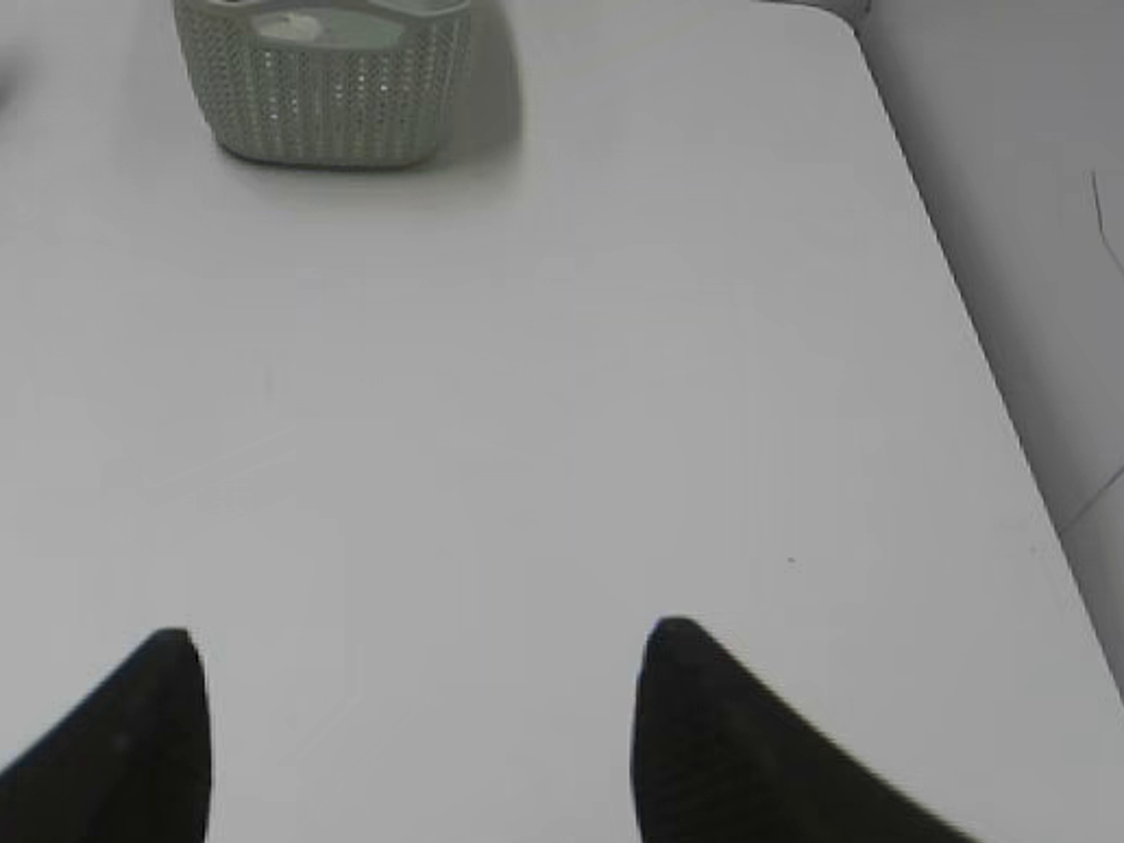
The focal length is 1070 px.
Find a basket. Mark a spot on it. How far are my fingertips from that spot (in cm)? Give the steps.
Where the fingertips would meet: at (430, 706), depth: about 12.1 cm
Basket: at (301, 81), depth: about 48.6 cm
Forward = object depth - fingertip depth = 48.6 - 12.1 = 36.5 cm
Right of the fingertips: about -6.2 cm
Down from the fingertips: about -20.7 cm
Distance = sqrt(forward^2 + right^2 + down^2) = sqrt(36.5^2 + (-6.2)^2 + (-20.7)^2) = 42.4 cm
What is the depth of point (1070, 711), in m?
0.38
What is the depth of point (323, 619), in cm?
38.2
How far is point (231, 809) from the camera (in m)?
0.34
